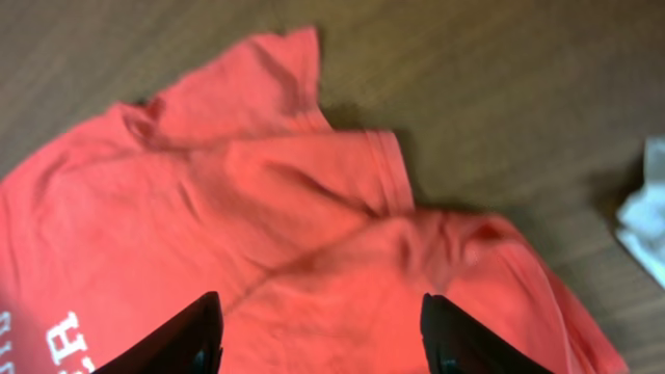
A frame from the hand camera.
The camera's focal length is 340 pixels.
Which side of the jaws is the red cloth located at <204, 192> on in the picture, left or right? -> Left
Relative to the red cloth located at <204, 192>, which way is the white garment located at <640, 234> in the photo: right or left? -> Right
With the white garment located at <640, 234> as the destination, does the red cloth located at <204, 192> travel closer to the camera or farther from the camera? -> Closer
